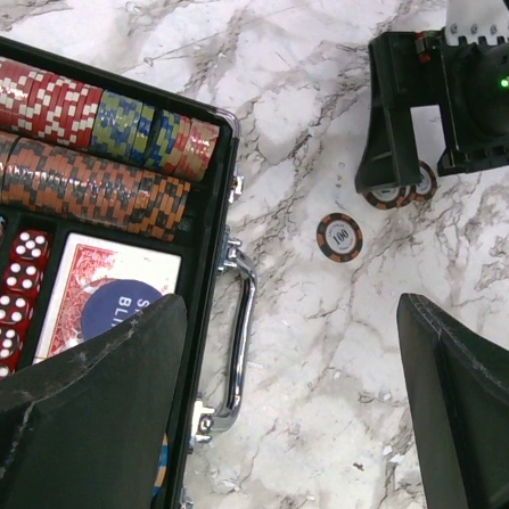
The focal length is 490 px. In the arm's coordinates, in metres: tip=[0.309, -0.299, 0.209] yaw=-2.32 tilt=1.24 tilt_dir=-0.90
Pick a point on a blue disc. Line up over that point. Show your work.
Blue disc: pixel (123, 296)
Where the gripper would land: (176, 363)
Gap right in the image ≈ -0.038 m
Gap up in the image ≈ 0.031 m
Image right, in the arm's axes = (cos(yaw), sin(yaw)) = (cos(-2.32), sin(-2.32)) = (-0.681, -0.732)
Image up, in the arm's axes = (-sin(yaw), cos(yaw)) = (0.732, -0.681)
Move = gap right × image right + gap up × image up = -0.038 × (-0.681, -0.732) + 0.031 × (0.732, -0.681) = (0.049, 0.007) m
New position = tip + move = (0.309, -0.299) + (0.049, 0.007) = (0.358, -0.292) m
Length of the move = √(0.049² + 0.007²) = 0.049 m
Lined up to begin with (within 0.02 m)? 0.049 ≥ 0.02, so no
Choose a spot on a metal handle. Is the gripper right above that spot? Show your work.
Metal handle: pixel (214, 419)
Where the gripper would land: (176, 363)
Gap right in the image ≈ 0.022 m
Gap up in the image ≈ -0.034 m
Image right, in the arm's axes = (cos(yaw), sin(yaw)) = (cos(-2.32), sin(-2.32)) = (-0.681, -0.732)
Image up, in the arm's axes = (-sin(yaw), cos(yaw)) = (0.732, -0.681)
Move = gap right × image right + gap up × image up = 0.022 × (-0.681, -0.732) + (-0.034) × (0.732, -0.681) = (-0.040, 0.007) m
New position = tip + move = (0.309, -0.299) + (-0.040, 0.007) = (0.269, -0.292) m
Length of the move = √((-0.040)² + 0.007²) = 0.041 m
Lined up (within 0.02 m)? 0.041 ≥ 0.02, so no
